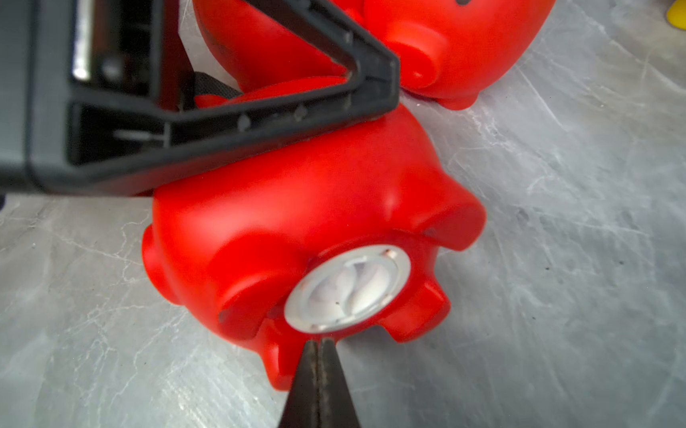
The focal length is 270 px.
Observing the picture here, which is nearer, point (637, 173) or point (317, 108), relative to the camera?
point (317, 108)

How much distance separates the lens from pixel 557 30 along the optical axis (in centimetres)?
22.2

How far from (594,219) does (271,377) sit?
18.5 cm

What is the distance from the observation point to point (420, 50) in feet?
0.466

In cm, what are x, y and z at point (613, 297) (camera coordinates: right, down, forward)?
(13.2, 3.8, 14.7)

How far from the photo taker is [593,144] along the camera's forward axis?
7.12 inches

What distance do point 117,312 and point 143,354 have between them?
0.034 m

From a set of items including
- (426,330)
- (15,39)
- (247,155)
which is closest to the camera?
(15,39)

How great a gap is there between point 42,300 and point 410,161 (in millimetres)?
249

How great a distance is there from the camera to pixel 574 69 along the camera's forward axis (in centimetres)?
20.5

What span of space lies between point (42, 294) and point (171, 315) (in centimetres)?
10.2

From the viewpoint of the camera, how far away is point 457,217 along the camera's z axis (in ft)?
0.245

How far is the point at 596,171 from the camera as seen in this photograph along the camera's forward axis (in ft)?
0.570

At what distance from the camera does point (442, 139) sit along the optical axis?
0.191 metres

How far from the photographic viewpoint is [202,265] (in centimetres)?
6.9

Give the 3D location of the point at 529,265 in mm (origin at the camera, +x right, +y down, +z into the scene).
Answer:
(99, 26, 156)

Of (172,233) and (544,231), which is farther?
(544,231)

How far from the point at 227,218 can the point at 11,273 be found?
0.793 feet

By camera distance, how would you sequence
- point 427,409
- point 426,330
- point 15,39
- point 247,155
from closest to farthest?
1. point 15,39
2. point 247,155
3. point 426,330
4. point 427,409

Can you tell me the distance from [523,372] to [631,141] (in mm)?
150

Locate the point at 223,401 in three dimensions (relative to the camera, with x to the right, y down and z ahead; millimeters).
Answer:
(-63, 91, 139)

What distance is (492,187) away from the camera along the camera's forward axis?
175 millimetres

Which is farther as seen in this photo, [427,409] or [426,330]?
[427,409]
